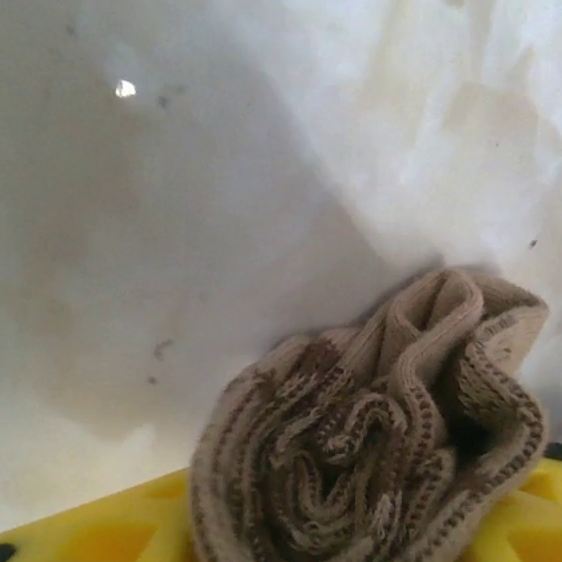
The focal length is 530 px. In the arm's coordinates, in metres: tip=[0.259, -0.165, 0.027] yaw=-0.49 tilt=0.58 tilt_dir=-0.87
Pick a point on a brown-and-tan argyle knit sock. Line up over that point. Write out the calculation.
Brown-and-tan argyle knit sock: at (363, 461)
Spot straight below the gripper: (286, 429)
Error right in the picture ≈ 0.000 m
Error up in the picture ≈ 0.019 m, after correcting for the viewing angle (in raw pixels, the point is below the landing spot)
Picture right, in the arm's axes = (cos(yaw), sin(yaw)) = (cos(-0.49), sin(-0.49)) = (0.882, -0.471)
Picture up, in the arm's axes = (-sin(yaw), cos(yaw)) = (0.471, 0.882)
Move = error right * picture right + error up * picture up = 0.000 * (0.882, -0.471) + 0.019 * (0.471, 0.882) = (0.009, 0.017) m
New position = tip + move = (0.259, -0.165) + (0.009, 0.017) = (0.268, -0.148) m
Distance to move = sqrt(0.009^2 + 0.017^2) = 0.019 m
Lined up to begin with (within 0.02 m)? 0.019 < 0.02, so yes
